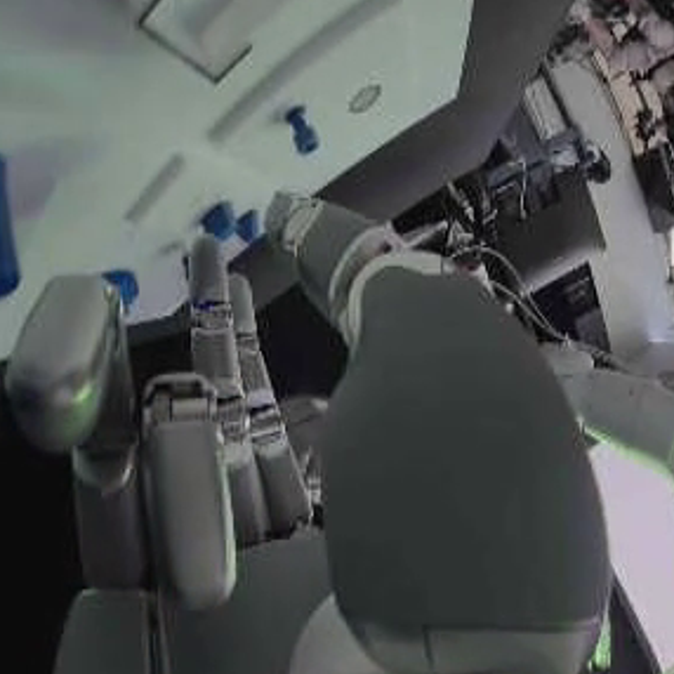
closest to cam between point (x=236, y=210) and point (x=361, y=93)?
point (x=361, y=93)
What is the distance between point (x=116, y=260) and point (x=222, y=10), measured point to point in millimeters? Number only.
174
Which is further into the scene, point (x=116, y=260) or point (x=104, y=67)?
point (x=116, y=260)
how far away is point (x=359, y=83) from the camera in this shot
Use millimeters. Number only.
168
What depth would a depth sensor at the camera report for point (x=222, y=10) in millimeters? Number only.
73
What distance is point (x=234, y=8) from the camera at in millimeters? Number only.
75
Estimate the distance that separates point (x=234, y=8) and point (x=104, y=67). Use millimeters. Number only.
47
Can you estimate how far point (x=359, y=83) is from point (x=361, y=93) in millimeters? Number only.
10
